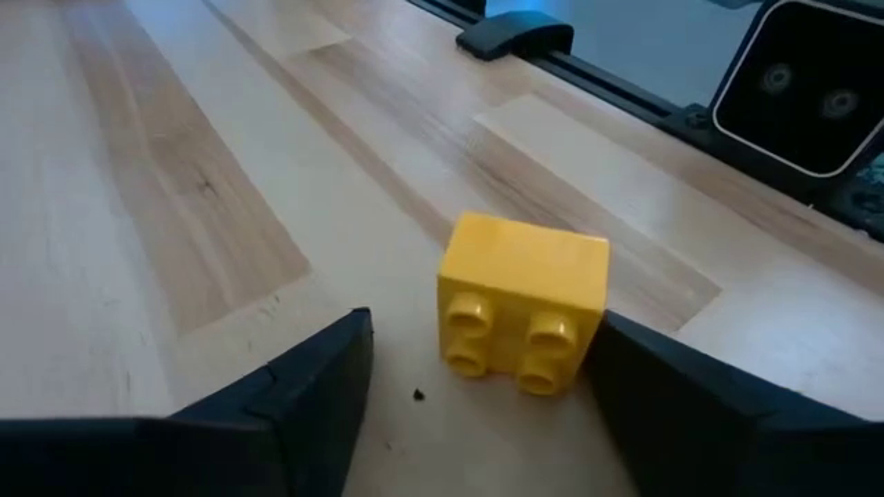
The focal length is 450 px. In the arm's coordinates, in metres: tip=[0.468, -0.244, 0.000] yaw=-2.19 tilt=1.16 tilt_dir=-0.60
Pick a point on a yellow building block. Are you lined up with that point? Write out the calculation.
Yellow building block: at (525, 298)
Where the gripper would land if lowered vertically: (486, 330)
Error right in the picture: about 0.006 m
Error up in the picture: about -0.013 m (measured in the arm's xy plane; from this camera angle, the point appears above the landing spot)
Picture right, in the arm's axes = (cos(yaw), sin(yaw)) = (cos(-2.19), sin(-2.19)) = (-0.580, -0.814)
Picture up, in the arm's axes = (-sin(yaw), cos(yaw)) = (0.814, -0.580)
Move = error right * picture right + error up * picture up = 0.006 * (-0.580, -0.814) + (-0.013) * (0.814, -0.580) = (-0.014, 0.003) m
New position = tip + move = (0.468, -0.244) + (-0.014, 0.003) = (0.454, -0.241) m
Distance to move = sqrt((-0.014)^2 + 0.003^2) = 0.014 m
Lined up (within 0.02 m)? 0.014 < 0.02, so yes
